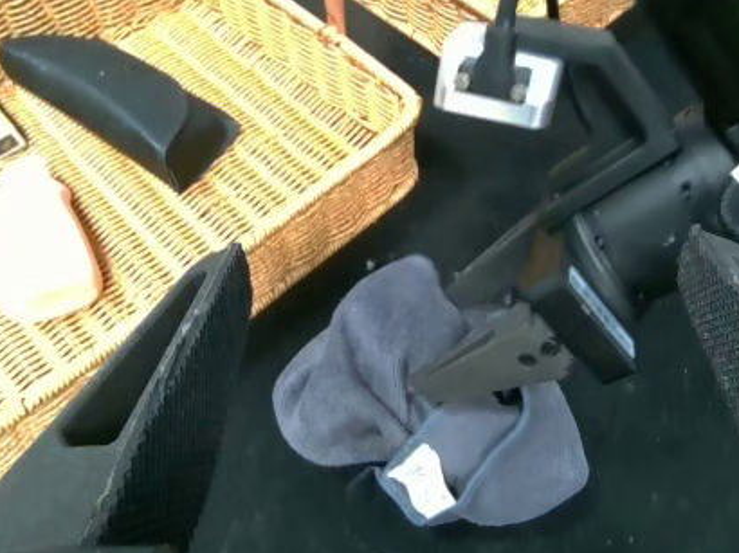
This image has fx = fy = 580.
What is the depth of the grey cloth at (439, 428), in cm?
28.0
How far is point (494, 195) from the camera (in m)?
0.408
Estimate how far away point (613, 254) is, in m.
0.211
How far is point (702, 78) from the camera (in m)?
0.191
